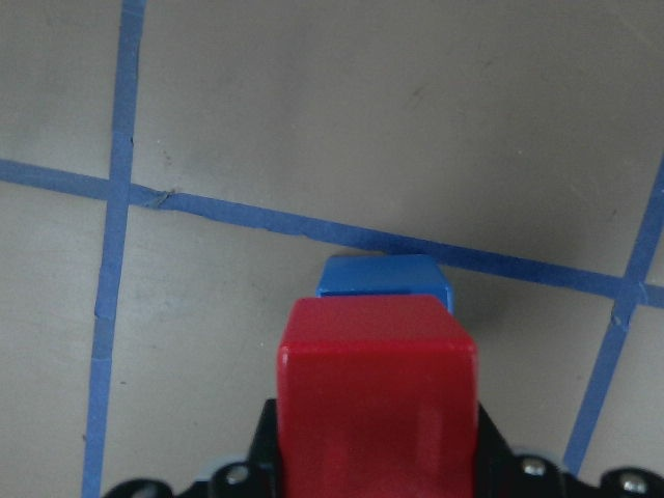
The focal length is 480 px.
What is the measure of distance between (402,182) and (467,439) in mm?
120

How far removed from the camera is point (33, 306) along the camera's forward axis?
23.4cm

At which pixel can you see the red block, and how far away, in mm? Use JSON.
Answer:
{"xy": [379, 390], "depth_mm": 119}

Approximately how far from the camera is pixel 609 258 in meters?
0.21

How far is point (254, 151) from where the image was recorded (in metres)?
0.21

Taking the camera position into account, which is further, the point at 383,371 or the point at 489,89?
the point at 489,89

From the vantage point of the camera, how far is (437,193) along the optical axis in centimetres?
21.2

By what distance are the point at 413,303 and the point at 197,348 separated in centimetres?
12.6

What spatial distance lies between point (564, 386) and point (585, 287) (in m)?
0.05

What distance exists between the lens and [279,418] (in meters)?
0.12

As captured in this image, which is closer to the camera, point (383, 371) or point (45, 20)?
point (383, 371)

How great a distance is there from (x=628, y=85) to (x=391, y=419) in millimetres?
174

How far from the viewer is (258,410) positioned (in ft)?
0.78

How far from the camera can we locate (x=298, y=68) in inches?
8.06

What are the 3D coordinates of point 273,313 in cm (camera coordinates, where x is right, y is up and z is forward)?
(-2.9, -3.1, 22.8)

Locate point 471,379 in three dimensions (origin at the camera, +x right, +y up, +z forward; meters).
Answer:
(0.034, -0.032, 0.118)

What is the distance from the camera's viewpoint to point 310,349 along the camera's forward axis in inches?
4.72

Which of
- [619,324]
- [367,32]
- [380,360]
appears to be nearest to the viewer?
[380,360]

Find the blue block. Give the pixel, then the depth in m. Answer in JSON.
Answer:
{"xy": [385, 279], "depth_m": 0.180}
